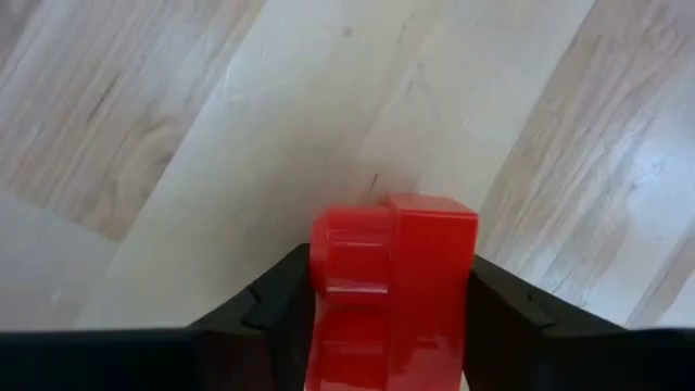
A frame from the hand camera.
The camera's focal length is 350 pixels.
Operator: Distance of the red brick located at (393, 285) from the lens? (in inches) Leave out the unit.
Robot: 3.2
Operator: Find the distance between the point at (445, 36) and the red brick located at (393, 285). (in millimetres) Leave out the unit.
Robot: 76
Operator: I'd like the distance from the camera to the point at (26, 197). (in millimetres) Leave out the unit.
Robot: 90
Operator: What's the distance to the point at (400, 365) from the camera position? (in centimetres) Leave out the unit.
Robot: 8.3
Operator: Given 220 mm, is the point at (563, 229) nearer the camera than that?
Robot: Yes.
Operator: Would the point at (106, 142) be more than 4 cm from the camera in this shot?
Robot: Yes.
